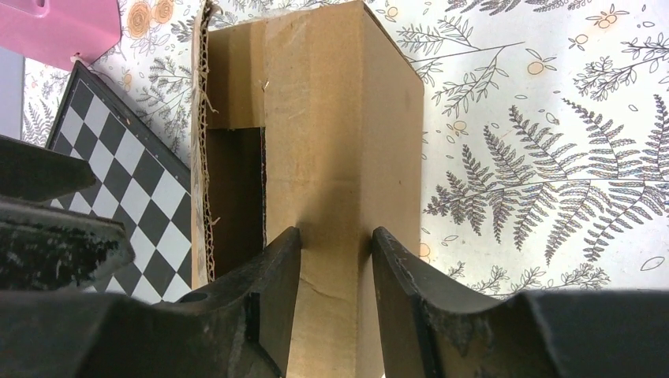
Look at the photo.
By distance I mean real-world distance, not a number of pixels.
**What is the direct line distance between point (96, 138) and point (577, 29)?**
17.8 inches

**Which is farther out, point (296, 287) or point (96, 138)?**
point (96, 138)

**Check whether the distance from the camera to point (99, 198) exceeds 36 inches. True or false?**
false

**Point (296, 287) to point (99, 198), how far?**
14.0 inches

**Could you estimate how far point (577, 29) is from the camera?**
8.0 inches

**how far away is point (425, 168) from the camera in this shot**
9.6 inches

**I want to know how far point (549, 63) is from point (425, 168).**
3.9 inches

